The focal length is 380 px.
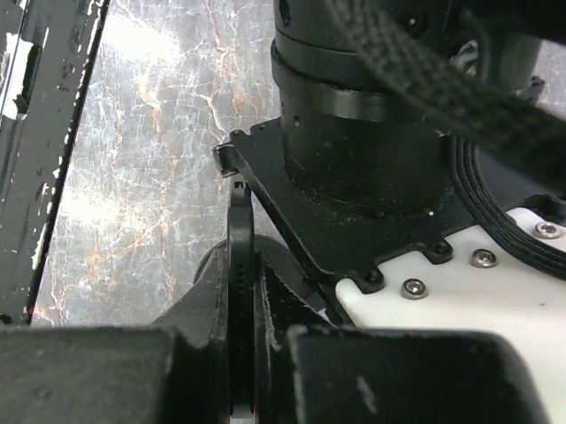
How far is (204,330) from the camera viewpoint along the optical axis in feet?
0.241

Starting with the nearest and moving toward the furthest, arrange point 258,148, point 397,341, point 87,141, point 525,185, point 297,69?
point 397,341
point 297,69
point 525,185
point 258,148
point 87,141

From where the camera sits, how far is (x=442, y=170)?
0.103 metres

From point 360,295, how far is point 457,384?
2.42 inches

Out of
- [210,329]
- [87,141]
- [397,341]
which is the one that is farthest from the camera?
[87,141]

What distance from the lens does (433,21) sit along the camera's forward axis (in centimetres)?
7.6

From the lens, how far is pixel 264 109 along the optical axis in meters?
0.372

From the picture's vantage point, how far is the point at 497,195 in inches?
4.47

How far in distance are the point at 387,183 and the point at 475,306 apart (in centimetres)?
3.5

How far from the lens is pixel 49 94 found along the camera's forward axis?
0.329 metres

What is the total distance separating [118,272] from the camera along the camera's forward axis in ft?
1.187

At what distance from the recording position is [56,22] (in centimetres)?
32.2

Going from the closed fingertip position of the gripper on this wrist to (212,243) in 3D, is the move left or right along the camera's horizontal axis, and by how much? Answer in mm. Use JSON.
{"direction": "left", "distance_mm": 55}

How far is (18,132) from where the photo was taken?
32.7 centimetres

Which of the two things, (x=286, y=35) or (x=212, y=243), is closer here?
(x=286, y=35)

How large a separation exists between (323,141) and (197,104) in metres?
0.288

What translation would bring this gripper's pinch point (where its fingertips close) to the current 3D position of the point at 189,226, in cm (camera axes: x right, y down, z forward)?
(-7.7, -0.3, 22.3)

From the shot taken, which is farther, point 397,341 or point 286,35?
point 286,35

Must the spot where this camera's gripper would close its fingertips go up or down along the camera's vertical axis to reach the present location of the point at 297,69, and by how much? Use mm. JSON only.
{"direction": "up", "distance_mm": 52}

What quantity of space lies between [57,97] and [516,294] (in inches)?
14.71

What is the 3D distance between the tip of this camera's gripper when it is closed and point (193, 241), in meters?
0.238

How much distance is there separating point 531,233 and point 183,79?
1.058 ft

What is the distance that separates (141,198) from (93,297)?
10.9 cm

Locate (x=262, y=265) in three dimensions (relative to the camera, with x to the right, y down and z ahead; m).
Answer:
(-0.007, 0.017, 0.122)

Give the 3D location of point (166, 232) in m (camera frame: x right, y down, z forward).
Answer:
(-0.115, 0.020, 0.367)

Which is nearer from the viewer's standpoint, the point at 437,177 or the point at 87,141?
the point at 437,177

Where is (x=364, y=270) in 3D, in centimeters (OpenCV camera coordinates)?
(2.0, 1.5, 9.6)
